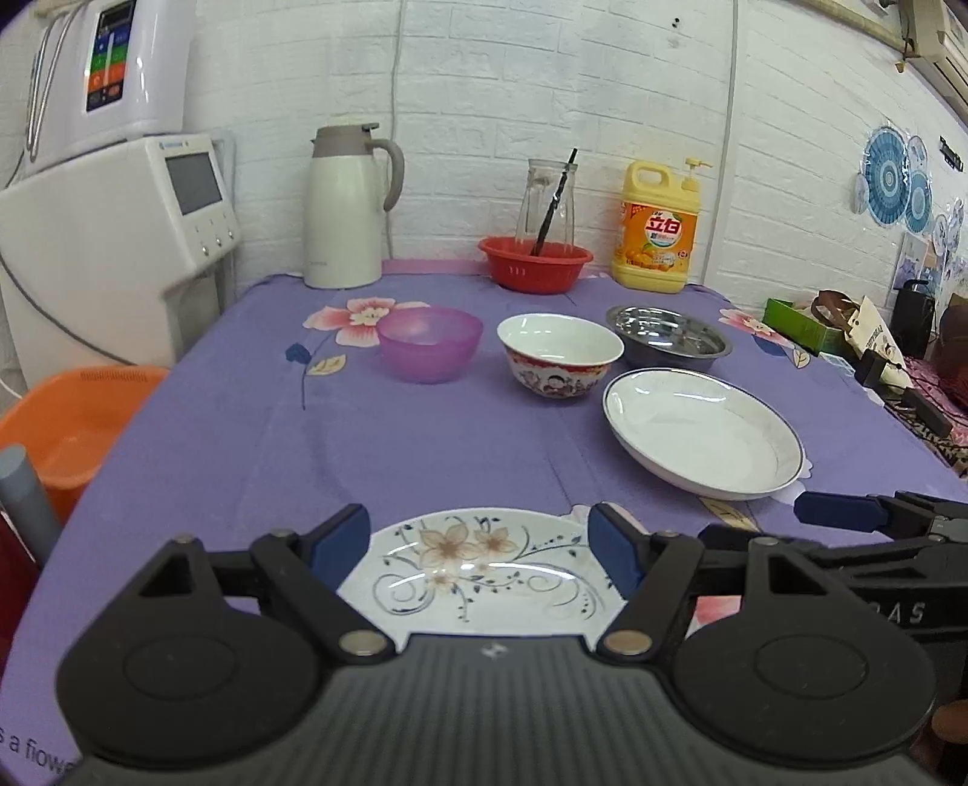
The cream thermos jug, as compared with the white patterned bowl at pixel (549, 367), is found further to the left in the image.
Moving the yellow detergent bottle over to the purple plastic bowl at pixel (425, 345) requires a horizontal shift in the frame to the left.
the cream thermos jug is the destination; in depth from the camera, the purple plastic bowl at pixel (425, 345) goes farther
